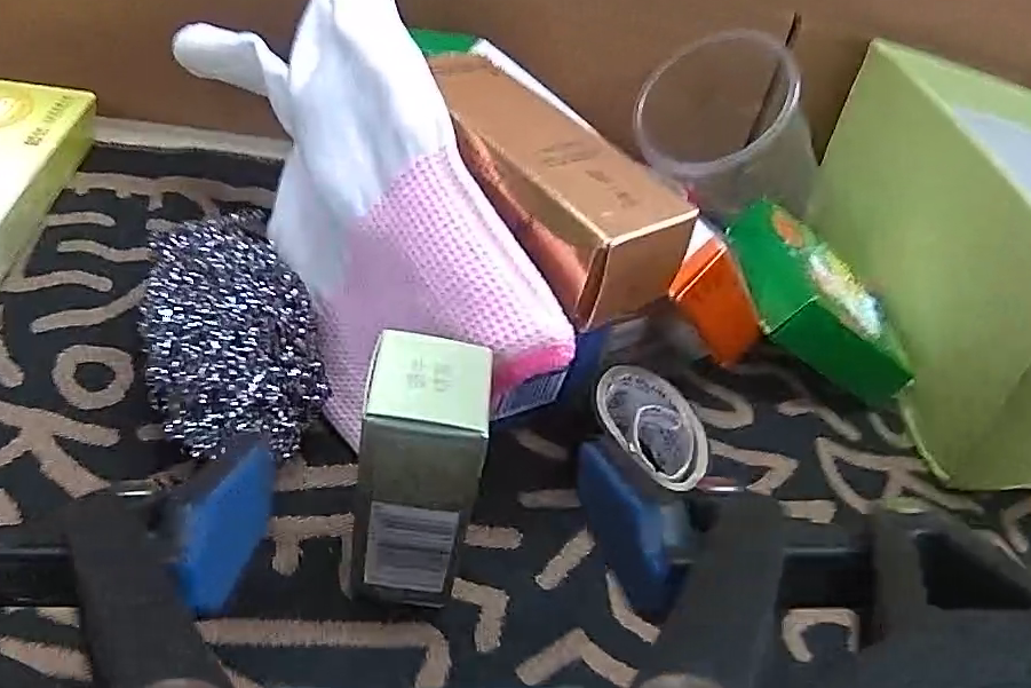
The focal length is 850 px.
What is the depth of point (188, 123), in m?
0.328
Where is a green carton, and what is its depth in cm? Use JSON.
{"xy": [824, 299], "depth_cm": 24.4}
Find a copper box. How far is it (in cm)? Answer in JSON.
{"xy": [555, 181], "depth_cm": 17.7}
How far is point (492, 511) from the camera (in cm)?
20.5
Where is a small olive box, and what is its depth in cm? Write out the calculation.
Location: (421, 464)
Opposite edges: (358, 463), (482, 476)
Apparent span = √((482 - 358)² + (476 - 463)²) = 125 px
Physical span ≈ 2.3 cm
Distance from the camera = focal length · physical span / apparent span = 850 · 2.3 / 125 = 15.6 cm
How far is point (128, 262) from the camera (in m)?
0.252
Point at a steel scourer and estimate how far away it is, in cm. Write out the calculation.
Location: (227, 339)
Opposite edges: (142, 354), (314, 325)
Apparent span = √((314 - 142)² + (354 - 325)²) = 174 px
Physical span ≈ 4.1 cm
Distance from the camera = focal length · physical span / apparent span = 850 · 4.1 / 174 = 20.0 cm
